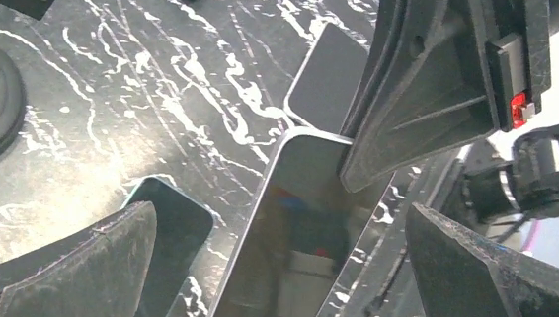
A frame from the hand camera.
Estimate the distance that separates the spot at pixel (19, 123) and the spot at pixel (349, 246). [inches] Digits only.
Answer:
9.8
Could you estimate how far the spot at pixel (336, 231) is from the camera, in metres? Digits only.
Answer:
0.242
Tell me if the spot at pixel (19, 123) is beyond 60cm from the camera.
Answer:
nope
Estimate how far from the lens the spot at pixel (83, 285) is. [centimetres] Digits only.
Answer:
9.8
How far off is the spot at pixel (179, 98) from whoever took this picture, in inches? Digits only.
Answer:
15.2
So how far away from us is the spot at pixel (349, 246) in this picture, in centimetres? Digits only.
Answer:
24.9
